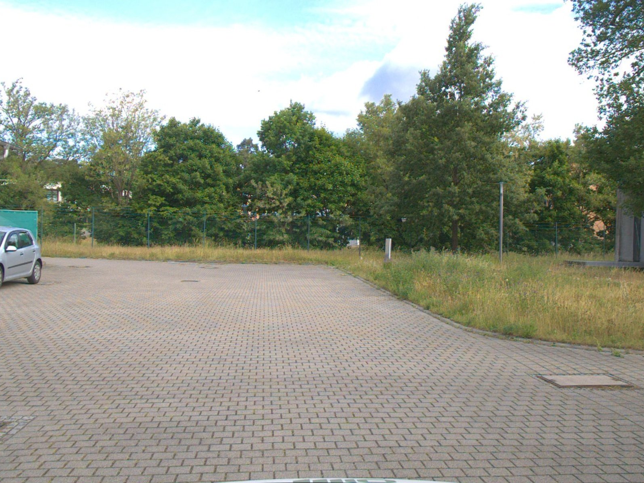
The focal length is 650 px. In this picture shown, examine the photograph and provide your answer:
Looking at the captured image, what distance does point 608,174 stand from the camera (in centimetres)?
2062

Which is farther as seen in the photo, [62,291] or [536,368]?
[62,291]

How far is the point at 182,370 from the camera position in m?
7.40

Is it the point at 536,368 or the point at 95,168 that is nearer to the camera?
the point at 536,368

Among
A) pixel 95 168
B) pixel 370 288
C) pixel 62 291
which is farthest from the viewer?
pixel 95 168

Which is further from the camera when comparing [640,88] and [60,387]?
[640,88]

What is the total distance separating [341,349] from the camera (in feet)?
28.7

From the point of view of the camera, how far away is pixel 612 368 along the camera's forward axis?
7734 mm

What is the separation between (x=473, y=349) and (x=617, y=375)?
197cm

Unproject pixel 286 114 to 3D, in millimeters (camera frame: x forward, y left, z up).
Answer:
(50493, 2738, 9430)

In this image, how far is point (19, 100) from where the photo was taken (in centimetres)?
4781

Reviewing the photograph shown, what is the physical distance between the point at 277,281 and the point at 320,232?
1119 inches

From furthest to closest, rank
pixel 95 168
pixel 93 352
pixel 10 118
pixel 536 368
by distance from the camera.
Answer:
pixel 95 168 > pixel 10 118 > pixel 93 352 > pixel 536 368

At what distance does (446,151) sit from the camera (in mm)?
32886

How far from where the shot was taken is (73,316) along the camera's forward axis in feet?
36.7

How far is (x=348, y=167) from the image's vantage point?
160ft

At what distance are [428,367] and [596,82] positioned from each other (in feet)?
58.8

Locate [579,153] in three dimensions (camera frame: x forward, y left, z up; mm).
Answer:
(21050, -8285, 2695)

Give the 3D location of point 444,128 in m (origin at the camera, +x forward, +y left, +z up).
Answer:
(35.65, -6.71, 5.90)

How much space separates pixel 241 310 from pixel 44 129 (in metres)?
42.8

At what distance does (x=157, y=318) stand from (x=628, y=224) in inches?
1157

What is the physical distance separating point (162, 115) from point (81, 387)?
4539 centimetres

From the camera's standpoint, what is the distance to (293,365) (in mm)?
7700
